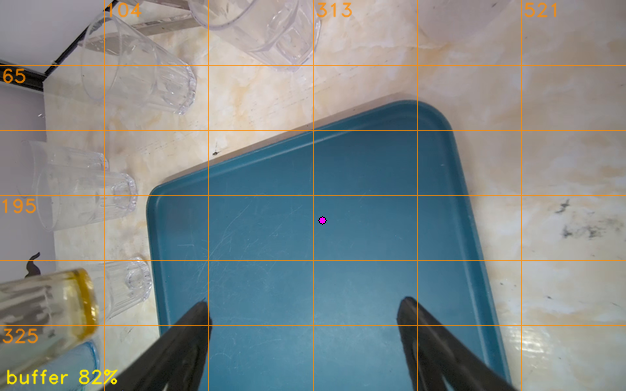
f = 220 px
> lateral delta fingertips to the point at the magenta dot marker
1.4 cm right
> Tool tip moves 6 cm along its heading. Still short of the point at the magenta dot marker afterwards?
Yes
